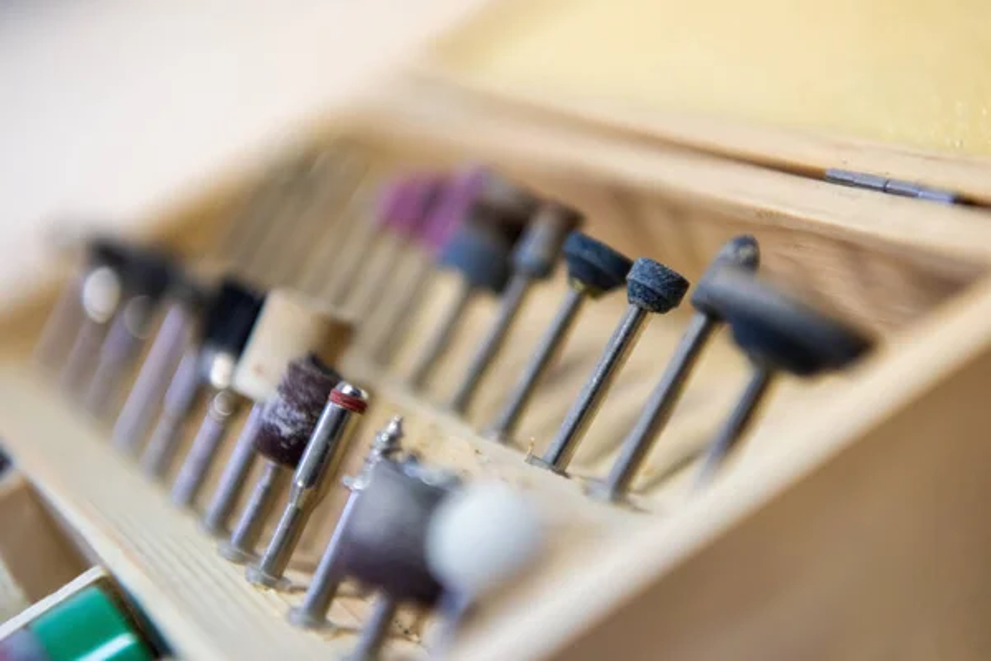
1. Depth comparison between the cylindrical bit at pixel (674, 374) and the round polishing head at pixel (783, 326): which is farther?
cylindrical bit
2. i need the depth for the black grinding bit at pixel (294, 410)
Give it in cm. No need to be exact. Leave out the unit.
19
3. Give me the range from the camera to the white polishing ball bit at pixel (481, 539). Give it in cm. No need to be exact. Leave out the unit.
16
